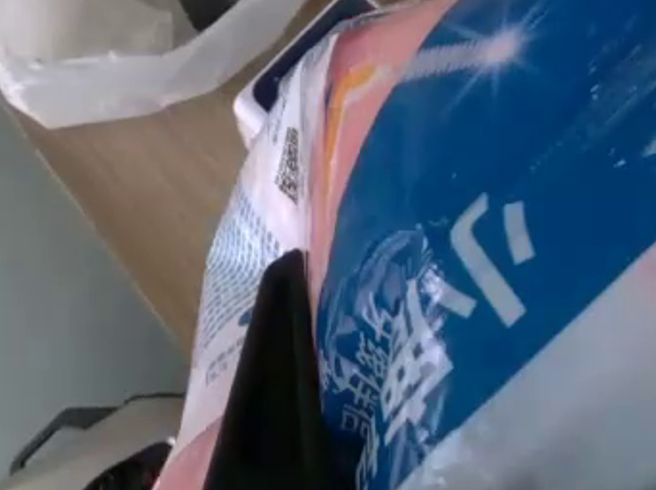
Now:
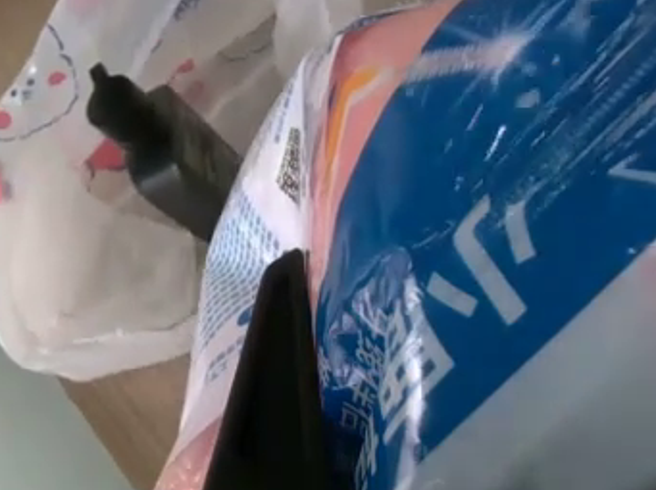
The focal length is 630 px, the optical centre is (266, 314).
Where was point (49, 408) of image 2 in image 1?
out of view
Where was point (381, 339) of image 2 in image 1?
on the gripper
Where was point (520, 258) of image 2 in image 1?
on the gripper
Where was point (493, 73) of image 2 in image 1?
on the gripper
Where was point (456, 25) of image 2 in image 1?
on the gripper
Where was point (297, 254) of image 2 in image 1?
on the gripper
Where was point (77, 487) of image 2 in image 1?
out of view
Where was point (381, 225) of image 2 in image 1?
on the gripper
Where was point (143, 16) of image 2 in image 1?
out of view
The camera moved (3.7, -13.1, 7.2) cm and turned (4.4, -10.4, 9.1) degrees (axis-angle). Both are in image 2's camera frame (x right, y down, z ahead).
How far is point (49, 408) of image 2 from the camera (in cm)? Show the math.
Same point in image 1: out of view, so can't triangulate
Estimated depth ~ 148.0 cm
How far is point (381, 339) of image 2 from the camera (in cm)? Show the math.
Same point in image 1: it moves with the camera, so can't triangulate
Estimated depth ~ 7.0 cm
